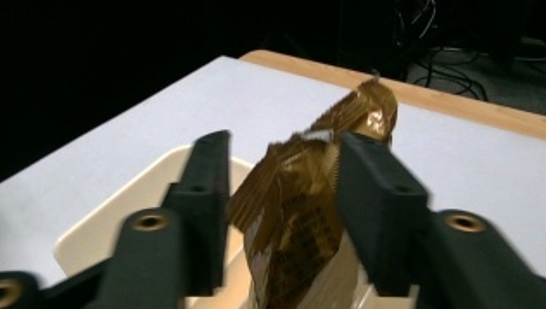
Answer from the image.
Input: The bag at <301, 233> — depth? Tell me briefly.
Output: About 0.106 m from the camera.
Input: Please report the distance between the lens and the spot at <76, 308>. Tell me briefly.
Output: About 0.064 m.
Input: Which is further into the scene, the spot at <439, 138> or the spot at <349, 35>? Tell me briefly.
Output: Looks like the spot at <349, 35>.
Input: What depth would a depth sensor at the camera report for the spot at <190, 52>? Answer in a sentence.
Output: It's about 1.337 m away.
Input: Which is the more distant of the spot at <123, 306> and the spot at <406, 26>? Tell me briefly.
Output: The spot at <406, 26>, I'd say.
